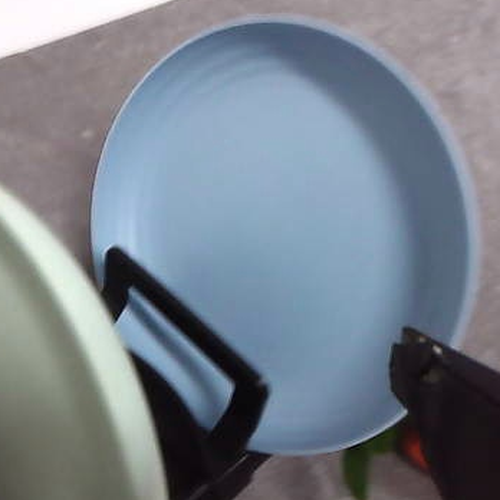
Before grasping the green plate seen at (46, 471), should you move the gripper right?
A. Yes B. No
B
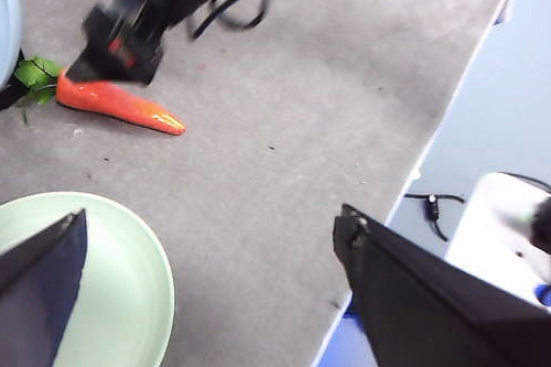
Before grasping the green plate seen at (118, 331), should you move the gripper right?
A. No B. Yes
A
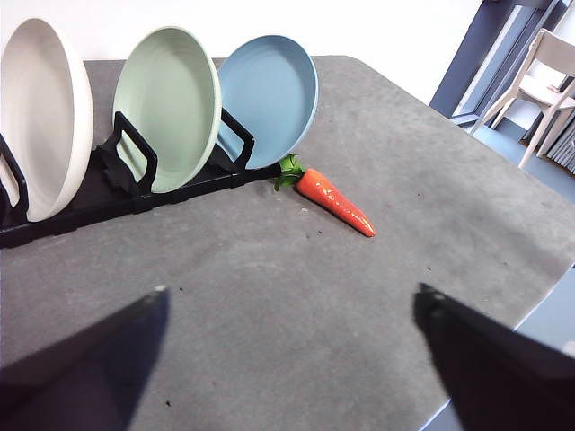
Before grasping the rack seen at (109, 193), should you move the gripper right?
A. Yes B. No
B
